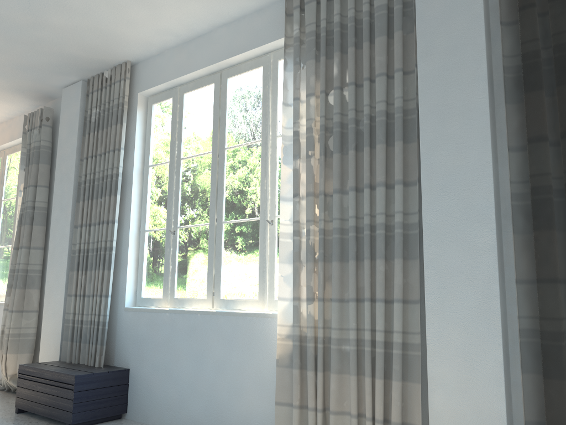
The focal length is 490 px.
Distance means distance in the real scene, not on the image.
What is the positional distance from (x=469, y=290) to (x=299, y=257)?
42.4 inches

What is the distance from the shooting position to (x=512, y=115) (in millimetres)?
2540

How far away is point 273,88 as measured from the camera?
3745mm

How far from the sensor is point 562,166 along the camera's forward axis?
89.8 inches

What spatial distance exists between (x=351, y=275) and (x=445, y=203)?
0.68 m

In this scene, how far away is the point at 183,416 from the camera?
3.72 m

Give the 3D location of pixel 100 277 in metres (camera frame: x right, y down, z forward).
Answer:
(-1.64, 0.53, 4.41)

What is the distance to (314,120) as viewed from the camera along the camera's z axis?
324cm

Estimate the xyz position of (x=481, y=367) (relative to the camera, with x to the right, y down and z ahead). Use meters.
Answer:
(0.97, 0.72, 2.38)

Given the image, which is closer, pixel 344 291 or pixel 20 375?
pixel 344 291

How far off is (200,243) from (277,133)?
1.11 metres

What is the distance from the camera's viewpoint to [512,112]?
254 centimetres

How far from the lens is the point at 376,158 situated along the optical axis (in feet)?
9.52

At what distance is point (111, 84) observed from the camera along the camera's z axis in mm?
4831

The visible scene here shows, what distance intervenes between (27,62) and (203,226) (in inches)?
98.3

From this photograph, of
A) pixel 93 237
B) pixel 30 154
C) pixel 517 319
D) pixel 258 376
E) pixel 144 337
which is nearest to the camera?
pixel 517 319

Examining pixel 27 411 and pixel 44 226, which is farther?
pixel 44 226

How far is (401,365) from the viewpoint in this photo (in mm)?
2624

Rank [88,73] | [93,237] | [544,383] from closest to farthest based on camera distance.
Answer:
[544,383] < [93,237] < [88,73]

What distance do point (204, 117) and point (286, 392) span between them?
7.74 feet

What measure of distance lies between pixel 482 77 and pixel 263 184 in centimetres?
169

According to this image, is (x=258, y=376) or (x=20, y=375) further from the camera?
(x=20, y=375)

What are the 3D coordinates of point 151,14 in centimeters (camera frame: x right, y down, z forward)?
(-105, -162, 389)
